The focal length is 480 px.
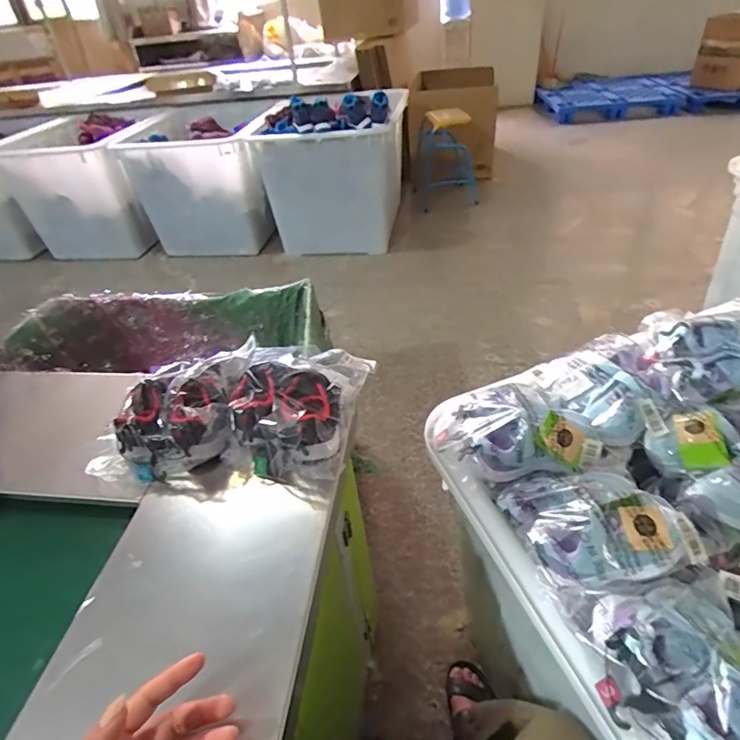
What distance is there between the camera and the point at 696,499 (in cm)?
57.0

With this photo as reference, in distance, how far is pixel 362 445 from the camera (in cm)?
158.6

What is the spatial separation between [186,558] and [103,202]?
8.257ft

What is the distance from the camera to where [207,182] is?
2391 mm

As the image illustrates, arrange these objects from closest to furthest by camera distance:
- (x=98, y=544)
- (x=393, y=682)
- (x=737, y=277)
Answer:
(x=98, y=544) < (x=393, y=682) < (x=737, y=277)

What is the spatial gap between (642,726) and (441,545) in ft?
2.905

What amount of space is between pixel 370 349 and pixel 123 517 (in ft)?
4.841

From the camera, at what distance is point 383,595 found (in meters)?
1.175

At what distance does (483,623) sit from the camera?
3.561 feet

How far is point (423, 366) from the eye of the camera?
1878 millimetres

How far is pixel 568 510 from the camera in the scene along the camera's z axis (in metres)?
0.532

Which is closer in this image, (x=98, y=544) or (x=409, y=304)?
(x=98, y=544)

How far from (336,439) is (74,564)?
342 mm

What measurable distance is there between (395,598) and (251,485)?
2.365ft

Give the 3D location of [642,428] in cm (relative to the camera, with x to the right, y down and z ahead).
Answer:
(37.7, 8.1, 66.1)

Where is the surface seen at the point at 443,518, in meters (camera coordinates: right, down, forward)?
(0.207, 0.421, 1.355)

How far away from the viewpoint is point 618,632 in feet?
1.435

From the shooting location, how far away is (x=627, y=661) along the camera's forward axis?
1.420 feet

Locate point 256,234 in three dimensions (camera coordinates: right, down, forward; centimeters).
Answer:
(-64.6, -76.7, 271.4)

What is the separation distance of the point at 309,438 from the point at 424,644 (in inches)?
30.73

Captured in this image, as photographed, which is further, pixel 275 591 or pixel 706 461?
pixel 706 461

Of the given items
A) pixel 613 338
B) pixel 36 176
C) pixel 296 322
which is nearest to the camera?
pixel 613 338

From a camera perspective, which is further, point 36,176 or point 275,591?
point 36,176
